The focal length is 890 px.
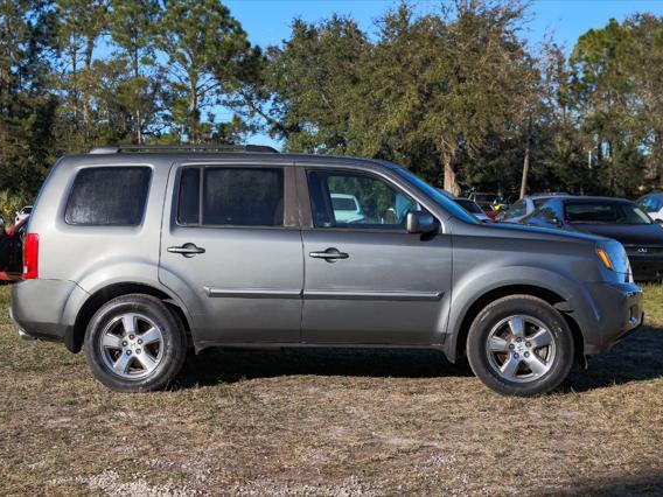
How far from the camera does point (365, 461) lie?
4.94 m

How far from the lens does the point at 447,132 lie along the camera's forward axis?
37.4 meters

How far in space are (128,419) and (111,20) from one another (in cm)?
4874

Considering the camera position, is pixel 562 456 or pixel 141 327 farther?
pixel 141 327

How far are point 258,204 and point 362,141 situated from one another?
3491 cm

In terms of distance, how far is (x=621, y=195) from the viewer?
180 feet

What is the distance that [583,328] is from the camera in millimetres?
6514

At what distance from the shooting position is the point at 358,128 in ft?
135

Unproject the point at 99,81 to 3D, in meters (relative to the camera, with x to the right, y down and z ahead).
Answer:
(-13.49, -9.75, 51.39)

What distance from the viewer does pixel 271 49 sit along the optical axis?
53199 millimetres

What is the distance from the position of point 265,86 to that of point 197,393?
46.2m

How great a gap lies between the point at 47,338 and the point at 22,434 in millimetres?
1321

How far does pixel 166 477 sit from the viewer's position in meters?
4.64

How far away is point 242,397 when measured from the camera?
6.51 metres

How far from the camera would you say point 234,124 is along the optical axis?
167 feet

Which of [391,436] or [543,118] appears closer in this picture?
[391,436]

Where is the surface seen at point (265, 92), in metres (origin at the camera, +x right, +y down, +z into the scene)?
(-3.92, -9.26, 52.63)

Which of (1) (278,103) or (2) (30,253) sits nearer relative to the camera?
(2) (30,253)

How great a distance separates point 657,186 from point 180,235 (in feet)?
192

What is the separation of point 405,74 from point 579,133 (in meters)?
24.2

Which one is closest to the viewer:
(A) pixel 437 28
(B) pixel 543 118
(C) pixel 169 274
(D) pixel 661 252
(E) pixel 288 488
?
(E) pixel 288 488

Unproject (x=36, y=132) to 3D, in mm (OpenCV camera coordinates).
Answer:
(-16935, -6674, 50676)

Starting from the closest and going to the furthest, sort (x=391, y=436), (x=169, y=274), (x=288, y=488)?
(x=288, y=488), (x=391, y=436), (x=169, y=274)
